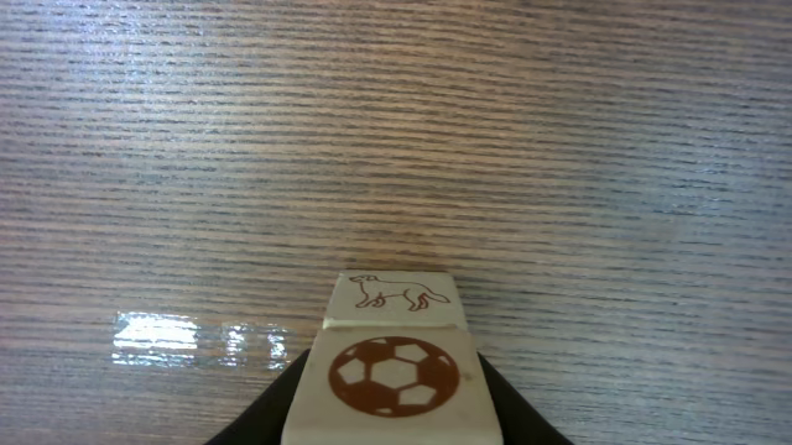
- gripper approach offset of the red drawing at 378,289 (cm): 1.4
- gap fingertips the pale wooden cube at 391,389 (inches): 1.0
